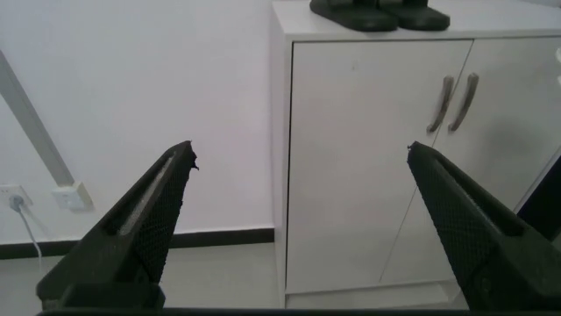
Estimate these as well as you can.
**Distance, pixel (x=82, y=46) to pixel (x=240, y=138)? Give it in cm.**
36.8 cm

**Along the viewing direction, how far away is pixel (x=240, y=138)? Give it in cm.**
70.2 cm

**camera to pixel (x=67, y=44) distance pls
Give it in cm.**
54.8 cm

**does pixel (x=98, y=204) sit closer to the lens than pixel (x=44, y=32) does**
No

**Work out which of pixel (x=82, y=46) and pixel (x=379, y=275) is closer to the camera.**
Pixel (x=82, y=46)

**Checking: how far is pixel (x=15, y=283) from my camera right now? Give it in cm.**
80.9 cm

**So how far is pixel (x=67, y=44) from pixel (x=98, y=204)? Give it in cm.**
42.2 cm

